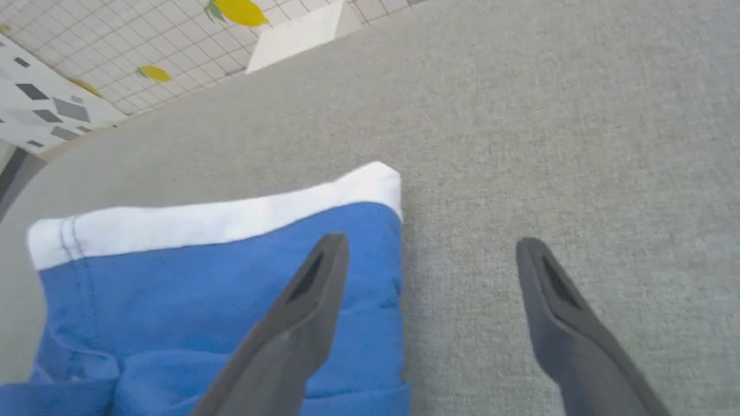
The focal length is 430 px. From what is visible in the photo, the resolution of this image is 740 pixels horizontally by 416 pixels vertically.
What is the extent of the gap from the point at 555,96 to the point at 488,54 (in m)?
0.06

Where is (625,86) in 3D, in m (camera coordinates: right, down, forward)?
(0.112, -0.054, 0.177)

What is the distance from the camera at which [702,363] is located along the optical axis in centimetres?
11.7

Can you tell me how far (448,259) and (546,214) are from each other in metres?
0.04

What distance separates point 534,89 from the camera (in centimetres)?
20.2

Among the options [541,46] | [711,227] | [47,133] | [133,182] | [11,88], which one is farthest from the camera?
[47,133]

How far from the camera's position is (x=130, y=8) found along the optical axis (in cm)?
94.8

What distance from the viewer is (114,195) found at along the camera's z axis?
38.5 centimetres

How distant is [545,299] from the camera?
83 millimetres

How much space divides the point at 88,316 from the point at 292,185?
11.6cm

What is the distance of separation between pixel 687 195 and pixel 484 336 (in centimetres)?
8.9

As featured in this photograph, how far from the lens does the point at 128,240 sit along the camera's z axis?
199 millimetres

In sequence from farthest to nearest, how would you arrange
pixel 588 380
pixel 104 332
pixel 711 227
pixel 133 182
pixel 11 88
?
pixel 11 88, pixel 133 182, pixel 104 332, pixel 711 227, pixel 588 380

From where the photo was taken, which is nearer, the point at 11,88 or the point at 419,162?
the point at 419,162

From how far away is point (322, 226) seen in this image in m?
0.18

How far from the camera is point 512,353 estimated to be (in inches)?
5.82

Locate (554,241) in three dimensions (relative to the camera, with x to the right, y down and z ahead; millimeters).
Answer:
(71, 13, 158)

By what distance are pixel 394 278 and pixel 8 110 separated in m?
1.62

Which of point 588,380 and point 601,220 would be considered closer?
point 588,380

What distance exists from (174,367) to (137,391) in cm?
1.6

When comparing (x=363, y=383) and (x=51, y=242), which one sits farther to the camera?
(x=51, y=242)

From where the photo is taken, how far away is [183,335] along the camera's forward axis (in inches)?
7.28

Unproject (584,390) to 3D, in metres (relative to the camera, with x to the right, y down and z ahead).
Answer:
(0.035, 0.030, 0.066)
